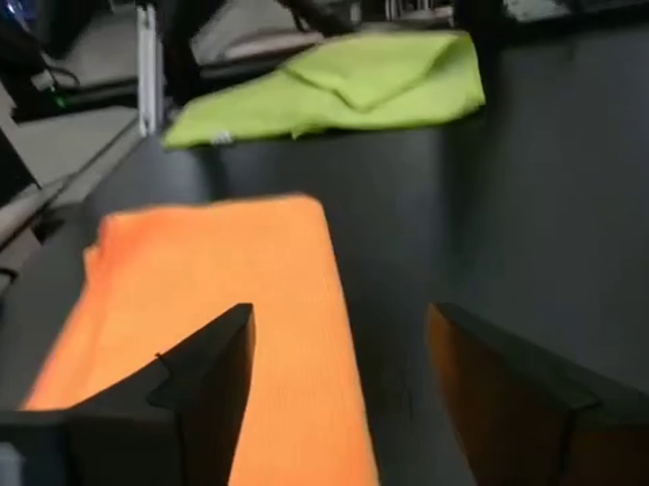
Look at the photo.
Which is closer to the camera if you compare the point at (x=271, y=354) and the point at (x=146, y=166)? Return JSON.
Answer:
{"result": "point at (x=271, y=354)"}
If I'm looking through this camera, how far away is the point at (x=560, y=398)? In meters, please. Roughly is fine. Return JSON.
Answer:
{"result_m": 0.06}
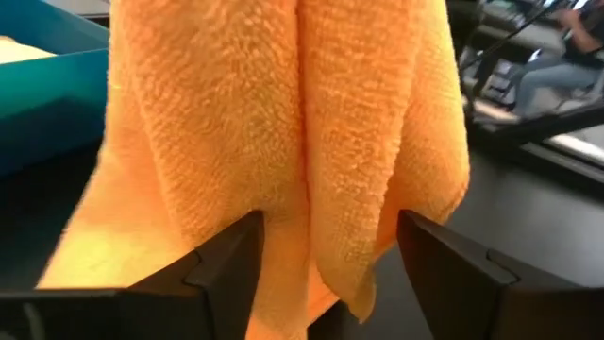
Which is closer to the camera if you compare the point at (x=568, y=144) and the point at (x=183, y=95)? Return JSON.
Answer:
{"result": "point at (x=183, y=95)"}
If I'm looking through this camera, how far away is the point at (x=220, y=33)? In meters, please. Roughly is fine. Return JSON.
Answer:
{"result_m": 0.08}
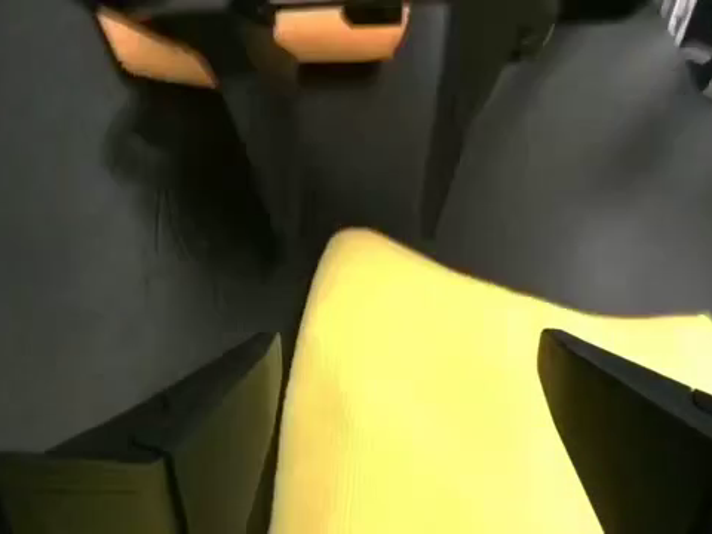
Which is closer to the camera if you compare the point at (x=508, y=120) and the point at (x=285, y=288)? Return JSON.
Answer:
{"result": "point at (x=285, y=288)"}
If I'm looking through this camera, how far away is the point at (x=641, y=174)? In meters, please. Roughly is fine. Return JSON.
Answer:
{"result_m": 0.28}
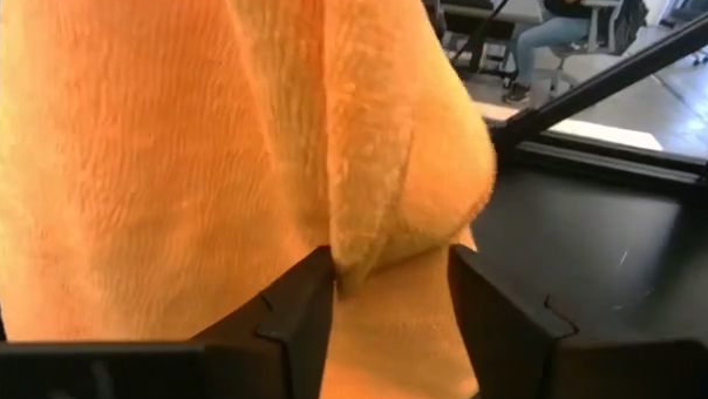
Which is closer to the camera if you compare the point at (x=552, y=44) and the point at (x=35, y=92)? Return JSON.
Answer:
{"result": "point at (x=35, y=92)"}
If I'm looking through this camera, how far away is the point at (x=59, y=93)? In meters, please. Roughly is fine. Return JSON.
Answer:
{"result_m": 0.10}
